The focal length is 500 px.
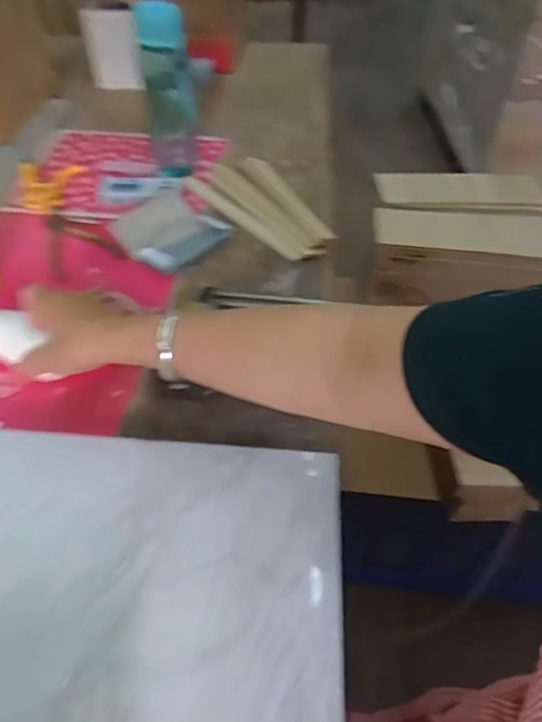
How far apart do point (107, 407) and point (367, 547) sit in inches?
27.59

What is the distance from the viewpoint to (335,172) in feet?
5.163

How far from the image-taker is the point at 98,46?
109.0 centimetres

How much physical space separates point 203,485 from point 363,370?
0.637 ft

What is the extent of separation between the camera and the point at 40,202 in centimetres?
75.6

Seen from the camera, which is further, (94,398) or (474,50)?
(474,50)

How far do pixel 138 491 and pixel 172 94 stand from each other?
61.0 centimetres

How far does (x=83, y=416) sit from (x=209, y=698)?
0.289 meters

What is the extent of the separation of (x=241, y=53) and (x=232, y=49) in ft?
0.066

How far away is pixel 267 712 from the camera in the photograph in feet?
1.123

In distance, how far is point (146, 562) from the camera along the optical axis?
400mm

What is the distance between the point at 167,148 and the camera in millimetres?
877

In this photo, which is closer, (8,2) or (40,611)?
(40,611)

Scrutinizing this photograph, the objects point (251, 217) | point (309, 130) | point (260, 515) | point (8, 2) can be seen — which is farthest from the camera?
point (309, 130)

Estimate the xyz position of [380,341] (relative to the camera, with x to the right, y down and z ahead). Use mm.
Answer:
(69, -13, 317)

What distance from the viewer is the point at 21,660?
357mm

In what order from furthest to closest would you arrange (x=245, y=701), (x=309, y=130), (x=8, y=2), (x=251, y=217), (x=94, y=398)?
1. (x=309, y=130)
2. (x=8, y=2)
3. (x=251, y=217)
4. (x=94, y=398)
5. (x=245, y=701)

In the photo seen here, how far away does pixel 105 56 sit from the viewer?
1047mm

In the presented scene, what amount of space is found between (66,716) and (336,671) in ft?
0.598

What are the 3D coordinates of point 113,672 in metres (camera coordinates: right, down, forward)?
(-0.110, 0.216, 0.353)

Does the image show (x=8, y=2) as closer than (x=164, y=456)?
No

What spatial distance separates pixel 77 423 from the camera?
1.701 ft

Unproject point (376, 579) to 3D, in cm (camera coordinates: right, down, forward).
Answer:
(21.2, 43.8, 102.1)
